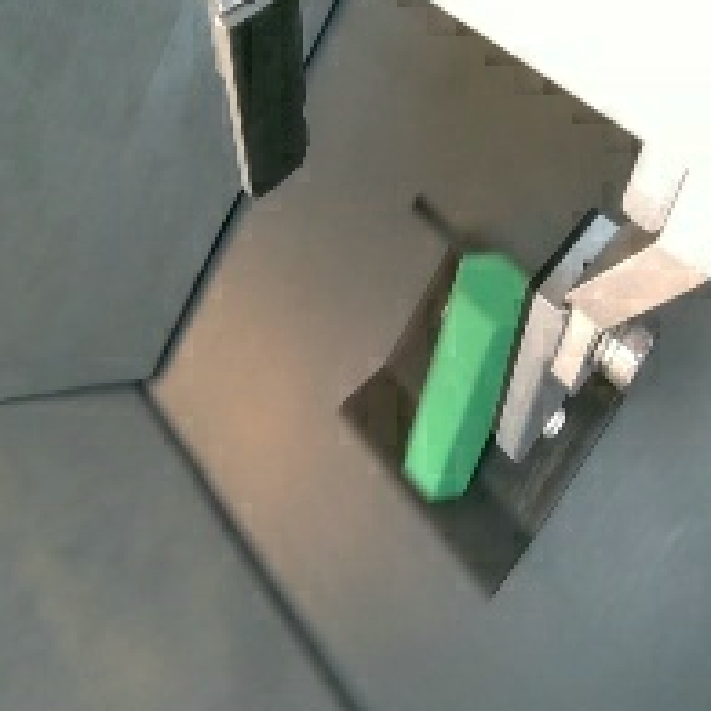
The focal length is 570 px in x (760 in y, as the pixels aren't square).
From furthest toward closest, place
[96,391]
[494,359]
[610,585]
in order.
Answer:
[96,391] → [610,585] → [494,359]

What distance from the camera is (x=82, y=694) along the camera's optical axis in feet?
1.161

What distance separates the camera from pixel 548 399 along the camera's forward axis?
120 millimetres

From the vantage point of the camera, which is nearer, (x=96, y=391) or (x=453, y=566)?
(x=453, y=566)

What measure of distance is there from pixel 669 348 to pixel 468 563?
136 mm

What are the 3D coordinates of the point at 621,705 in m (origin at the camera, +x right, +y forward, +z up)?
(0.144, 0.299, -0.142)

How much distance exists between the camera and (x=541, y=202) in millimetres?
332

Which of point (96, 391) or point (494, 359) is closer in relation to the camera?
point (494, 359)

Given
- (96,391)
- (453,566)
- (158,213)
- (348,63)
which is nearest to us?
(453,566)

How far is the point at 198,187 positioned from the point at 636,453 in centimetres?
31.8

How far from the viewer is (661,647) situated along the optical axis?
0.959 ft

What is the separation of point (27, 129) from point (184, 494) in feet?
0.718

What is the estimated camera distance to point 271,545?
405 millimetres

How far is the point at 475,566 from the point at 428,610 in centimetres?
6.2

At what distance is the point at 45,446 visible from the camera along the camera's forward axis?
43.4 centimetres

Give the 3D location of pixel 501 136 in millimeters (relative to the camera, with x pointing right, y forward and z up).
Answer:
(88, 345, 99)

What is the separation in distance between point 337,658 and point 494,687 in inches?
4.18

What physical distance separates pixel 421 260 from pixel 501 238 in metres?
0.051

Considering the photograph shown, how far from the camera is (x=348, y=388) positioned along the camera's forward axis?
1.257 ft

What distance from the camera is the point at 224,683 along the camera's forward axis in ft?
1.195

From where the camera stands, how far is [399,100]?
1.234 ft

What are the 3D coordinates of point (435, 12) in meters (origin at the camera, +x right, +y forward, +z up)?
(0.051, 0.368, 0.164)

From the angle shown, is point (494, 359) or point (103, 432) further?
point (103, 432)
